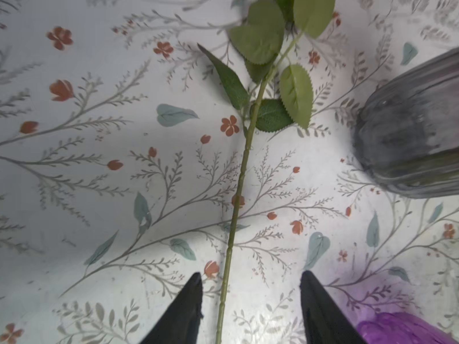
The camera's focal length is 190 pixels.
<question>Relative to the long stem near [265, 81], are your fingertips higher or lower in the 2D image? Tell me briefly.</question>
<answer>The fingertips are lower in the 2D image.</answer>
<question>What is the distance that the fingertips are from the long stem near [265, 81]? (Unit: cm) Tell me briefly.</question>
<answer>Approximately 13.8cm.</answer>
